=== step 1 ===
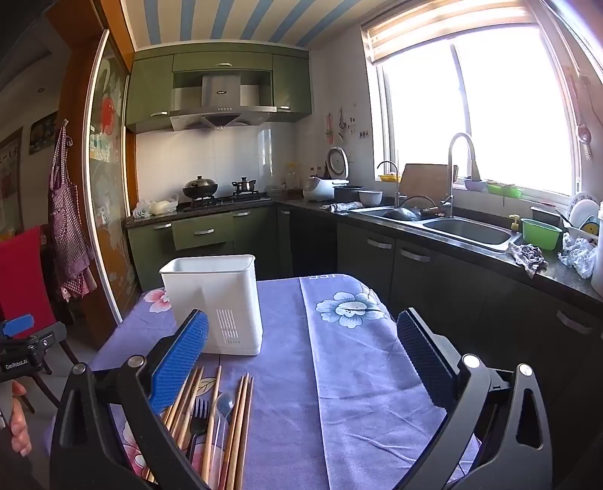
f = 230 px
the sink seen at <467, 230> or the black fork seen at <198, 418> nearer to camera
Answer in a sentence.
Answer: Between the black fork seen at <198, 418> and the sink seen at <467, 230>, the nearer to the camera turns out to be the black fork.
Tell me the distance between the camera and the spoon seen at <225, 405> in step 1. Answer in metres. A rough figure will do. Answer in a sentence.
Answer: The z-distance from the camera to the spoon seen at <225, 405> in step 1 is 0.25 m.
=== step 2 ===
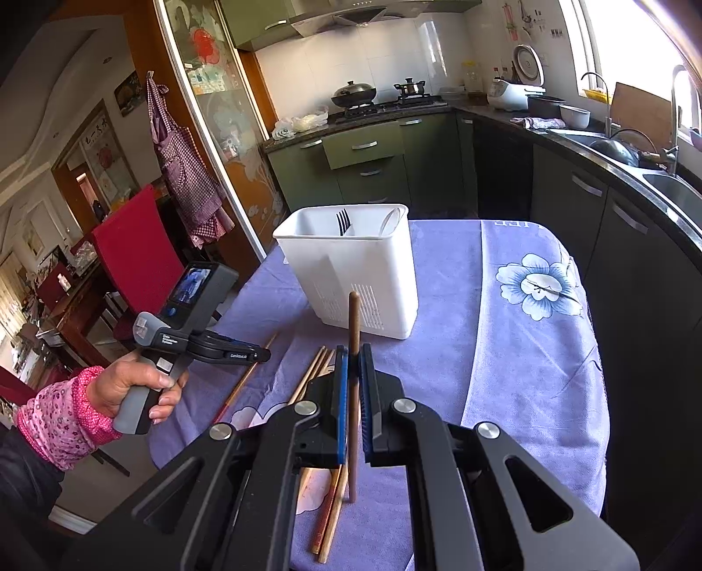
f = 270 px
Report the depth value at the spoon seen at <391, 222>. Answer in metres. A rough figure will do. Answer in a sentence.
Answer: The spoon seen at <391, 222> has a depth from the camera of 0.25 m.
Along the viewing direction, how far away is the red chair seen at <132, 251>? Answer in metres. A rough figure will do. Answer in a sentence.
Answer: From where the picture was taken, the red chair seen at <132, 251> is about 0.91 m away.
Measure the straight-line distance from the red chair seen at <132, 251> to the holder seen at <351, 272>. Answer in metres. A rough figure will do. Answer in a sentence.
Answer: The Euclidean distance from the red chair seen at <132, 251> to the holder seen at <351, 272> measures 1.17 m.
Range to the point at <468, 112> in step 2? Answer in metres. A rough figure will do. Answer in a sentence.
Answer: In camera coordinates, the point at <468, 112> in step 2 has a depth of 1.14 m.
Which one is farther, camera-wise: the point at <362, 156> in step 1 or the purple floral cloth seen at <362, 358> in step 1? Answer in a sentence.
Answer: In terms of distance to the camera, between the point at <362, 156> in step 1 and the purple floral cloth seen at <362, 358> in step 1 the larger belongs to the point at <362, 156> in step 1.
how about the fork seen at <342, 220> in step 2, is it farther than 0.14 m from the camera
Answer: yes
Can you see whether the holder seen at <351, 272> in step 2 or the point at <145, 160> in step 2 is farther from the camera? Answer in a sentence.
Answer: Of the holder seen at <351, 272> in step 2 and the point at <145, 160> in step 2, the more distant from the viewpoint is the point at <145, 160> in step 2.
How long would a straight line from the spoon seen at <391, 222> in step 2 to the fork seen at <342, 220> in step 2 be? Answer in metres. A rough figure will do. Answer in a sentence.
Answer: distance from the spoon seen at <391, 222> in step 2 to the fork seen at <342, 220> in step 2 is roughly 0.07 m
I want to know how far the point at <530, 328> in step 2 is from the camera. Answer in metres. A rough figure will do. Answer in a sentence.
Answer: The point at <530, 328> in step 2 sits 0.29 m from the camera.
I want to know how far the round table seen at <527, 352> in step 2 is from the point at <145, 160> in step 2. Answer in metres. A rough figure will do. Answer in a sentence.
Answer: From the round table seen at <527, 352> in step 2 to the point at <145, 160> in step 2 it is 3.34 m.
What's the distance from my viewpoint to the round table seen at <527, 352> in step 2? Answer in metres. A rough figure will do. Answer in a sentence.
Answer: The round table seen at <527, 352> in step 2 lies at roughly 0.27 m from the camera.
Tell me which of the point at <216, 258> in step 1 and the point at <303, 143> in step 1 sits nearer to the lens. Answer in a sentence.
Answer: Between the point at <303, 143> in step 1 and the point at <216, 258> in step 1, the nearer to the camera turns out to be the point at <216, 258> in step 1.
